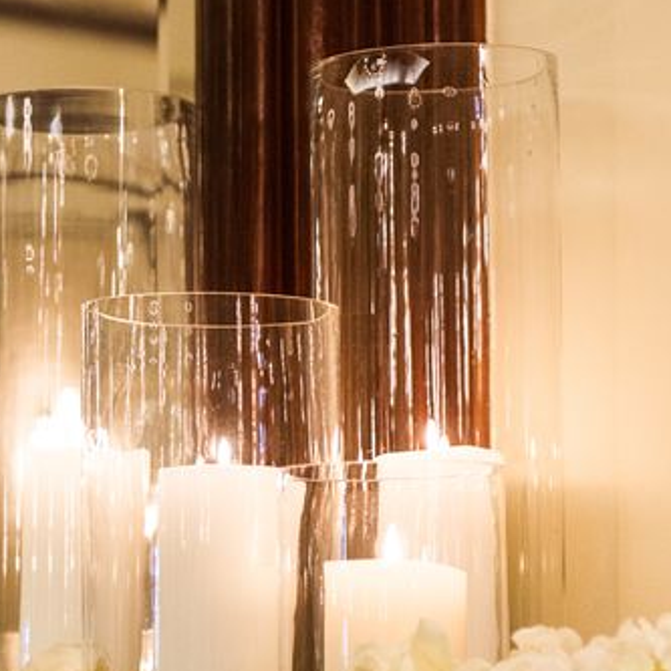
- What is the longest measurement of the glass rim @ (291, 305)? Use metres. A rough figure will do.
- 0.1 m.
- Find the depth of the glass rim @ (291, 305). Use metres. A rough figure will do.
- 1.4 m.
